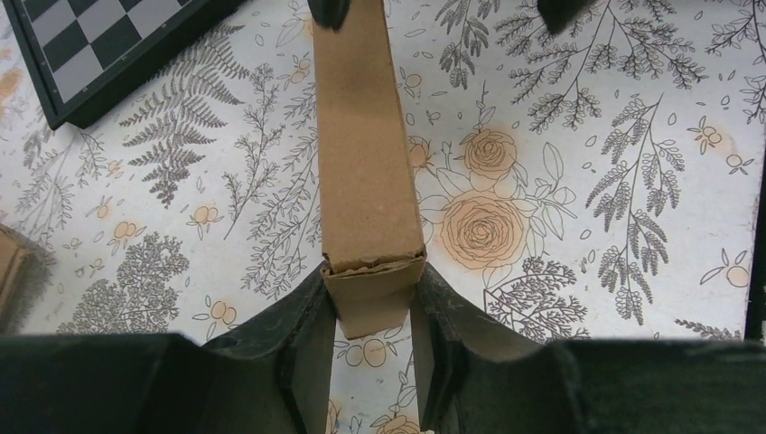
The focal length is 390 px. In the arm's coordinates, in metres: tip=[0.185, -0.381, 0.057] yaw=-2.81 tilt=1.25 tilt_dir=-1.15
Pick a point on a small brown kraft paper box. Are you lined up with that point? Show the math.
Small brown kraft paper box: at (373, 249)
Going straight down, the gripper lands at: (379, 269)
Error right in the picture ~ 0.012 m
Error up in the picture ~ -0.007 m (measured parallel to the ground, though from here the point appears above the landing spot)
Picture right, in the arm's axes = (cos(yaw), sin(yaw)) = (cos(-2.81), sin(-2.81)) = (-0.946, -0.326)
Picture up, in the arm's axes = (-sin(yaw), cos(yaw)) = (0.326, -0.946)
Move = error right * picture right + error up * picture up = 0.012 * (-0.946, -0.326) + (-0.007) * (0.326, -0.946) = (-0.014, 0.003) m
Target = tip + move = (0.185, -0.381) + (-0.014, 0.003) = (0.171, -0.378) m
Distance to move = sqrt((-0.014)**2 + 0.003**2) = 0.014 m
Lined up (within 0.02 m)? 0.014 < 0.02, so yes
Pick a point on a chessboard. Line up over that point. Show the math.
Chessboard: at (97, 44)
Going straight down, the gripper lands at: (379, 269)
Error right in the picture ~ -0.220 m
Error up in the picture ~ 0.185 m
Picture right, in the arm's axes = (cos(yaw), sin(yaw)) = (cos(-2.81), sin(-2.81)) = (-0.946, -0.326)
Picture up, in the arm's axes = (-sin(yaw), cos(yaw)) = (0.326, -0.946)
Move = error right * picture right + error up * picture up = -0.220 * (-0.946, -0.326) + 0.185 * (0.326, -0.946) = (0.268, -0.103) m
Target = tip + move = (0.185, -0.381) + (0.268, -0.103) = (0.453, -0.484) m
Distance to move = sqrt(0.268**2 + (-0.103)**2) = 0.287 m
Lined up before moving (within 0.02 m)? 0.287 >= 0.02, so no
